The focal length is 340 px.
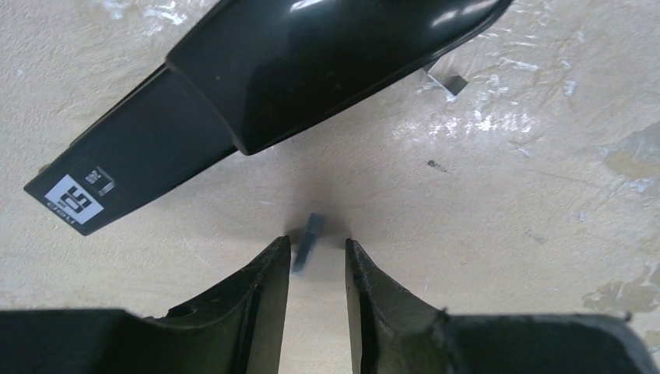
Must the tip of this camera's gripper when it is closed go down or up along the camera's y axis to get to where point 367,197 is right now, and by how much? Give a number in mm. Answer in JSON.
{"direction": "up", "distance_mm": 21}

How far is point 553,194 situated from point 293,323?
142mm

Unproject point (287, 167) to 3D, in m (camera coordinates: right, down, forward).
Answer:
(-0.019, -0.009, 0.133)

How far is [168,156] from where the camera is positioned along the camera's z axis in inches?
3.11

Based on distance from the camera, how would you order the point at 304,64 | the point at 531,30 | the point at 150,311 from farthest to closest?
the point at 150,311 → the point at 531,30 → the point at 304,64

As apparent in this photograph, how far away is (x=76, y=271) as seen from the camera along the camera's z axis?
0.170 metres

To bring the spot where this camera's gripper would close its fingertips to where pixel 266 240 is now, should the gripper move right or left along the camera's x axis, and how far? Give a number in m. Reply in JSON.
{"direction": "left", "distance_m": 0.024}

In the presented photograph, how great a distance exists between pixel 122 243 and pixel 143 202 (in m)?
0.083

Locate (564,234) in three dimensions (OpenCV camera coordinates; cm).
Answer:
(10.1, 1.9, 14.6)

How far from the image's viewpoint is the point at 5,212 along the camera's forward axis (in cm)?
15.0

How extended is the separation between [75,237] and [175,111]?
13.0cm

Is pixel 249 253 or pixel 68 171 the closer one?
pixel 68 171

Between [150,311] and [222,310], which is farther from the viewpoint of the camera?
[150,311]

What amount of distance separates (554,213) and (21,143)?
220mm

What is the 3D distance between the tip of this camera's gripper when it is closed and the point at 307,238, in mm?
6

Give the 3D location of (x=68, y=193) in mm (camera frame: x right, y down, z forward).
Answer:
(-79, 1, 98)

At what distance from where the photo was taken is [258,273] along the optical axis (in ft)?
0.327

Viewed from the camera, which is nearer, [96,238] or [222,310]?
[222,310]

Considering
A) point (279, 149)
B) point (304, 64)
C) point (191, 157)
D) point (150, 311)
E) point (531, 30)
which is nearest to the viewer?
point (304, 64)

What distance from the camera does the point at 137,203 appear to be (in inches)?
3.69

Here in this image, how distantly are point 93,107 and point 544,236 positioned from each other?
0.191m

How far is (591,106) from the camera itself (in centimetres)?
11.6

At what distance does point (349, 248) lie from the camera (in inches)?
5.00

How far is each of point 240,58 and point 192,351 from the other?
47 mm

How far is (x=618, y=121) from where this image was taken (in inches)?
4.66

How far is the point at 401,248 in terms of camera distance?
0.153 meters

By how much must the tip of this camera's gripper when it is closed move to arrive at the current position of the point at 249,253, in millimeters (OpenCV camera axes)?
(-33, 6, 10)
